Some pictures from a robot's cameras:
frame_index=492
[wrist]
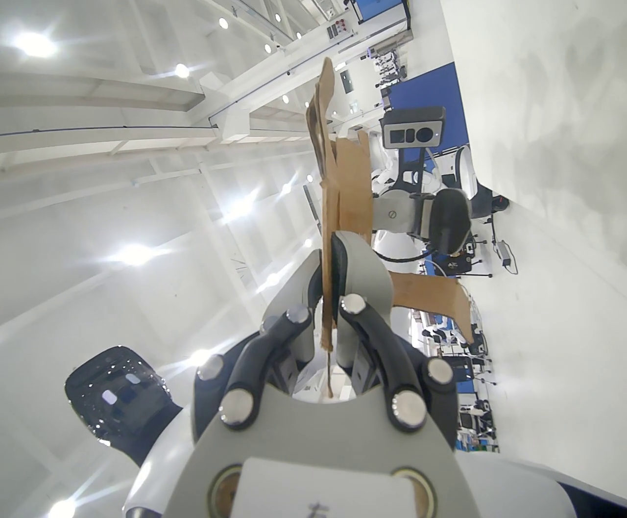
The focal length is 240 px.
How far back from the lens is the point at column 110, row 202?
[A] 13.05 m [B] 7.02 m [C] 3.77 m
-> C
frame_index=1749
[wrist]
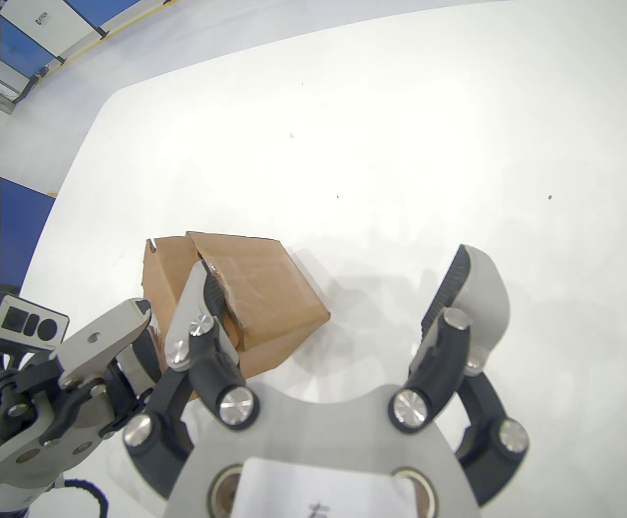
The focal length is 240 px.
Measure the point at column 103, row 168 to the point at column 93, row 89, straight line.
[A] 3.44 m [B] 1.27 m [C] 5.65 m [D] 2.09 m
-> A
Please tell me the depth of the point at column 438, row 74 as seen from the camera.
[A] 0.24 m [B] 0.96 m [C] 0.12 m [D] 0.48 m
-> A
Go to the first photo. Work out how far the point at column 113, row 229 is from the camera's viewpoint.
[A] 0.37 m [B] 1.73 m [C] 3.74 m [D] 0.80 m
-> C
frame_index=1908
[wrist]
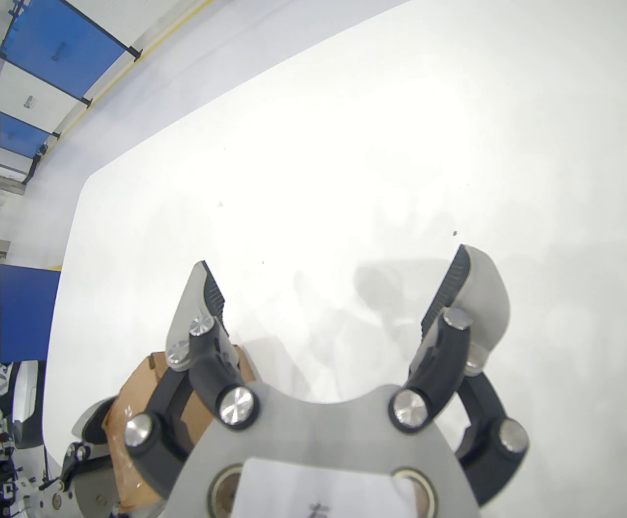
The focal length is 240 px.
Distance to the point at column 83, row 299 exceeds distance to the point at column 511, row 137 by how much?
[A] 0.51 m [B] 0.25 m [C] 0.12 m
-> B
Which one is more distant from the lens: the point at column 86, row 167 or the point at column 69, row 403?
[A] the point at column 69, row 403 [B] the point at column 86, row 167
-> B
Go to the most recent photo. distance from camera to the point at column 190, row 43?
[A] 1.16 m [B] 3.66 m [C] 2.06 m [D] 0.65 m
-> C
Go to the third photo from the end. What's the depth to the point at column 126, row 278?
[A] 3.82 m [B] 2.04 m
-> A
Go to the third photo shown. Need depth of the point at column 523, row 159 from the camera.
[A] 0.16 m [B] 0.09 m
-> A
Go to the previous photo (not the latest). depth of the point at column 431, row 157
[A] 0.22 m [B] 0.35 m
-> A
